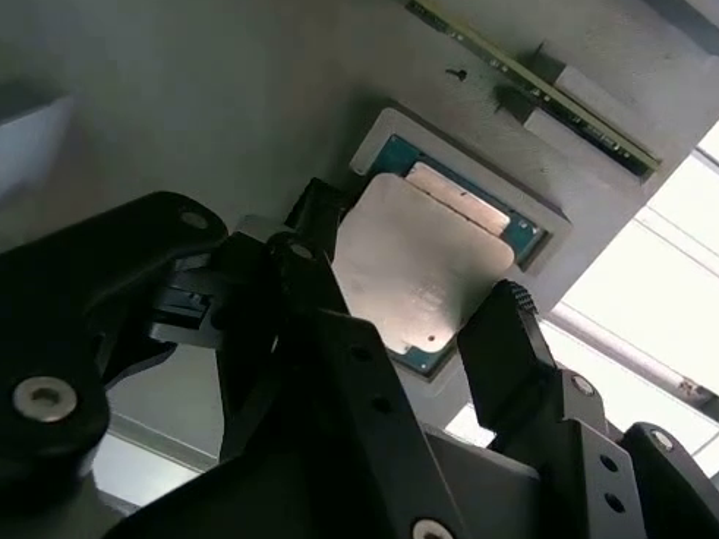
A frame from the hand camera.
**How far away does the cpu at pixel (426,257) sit from the point where this was shot?**
about 14.8cm

**How far away does the spot at (708,24) sit from the point where this was shot?**
about 11.8cm

**How far away does the spot at (643,79) sit from the point where this was shot?**
about 14.1cm

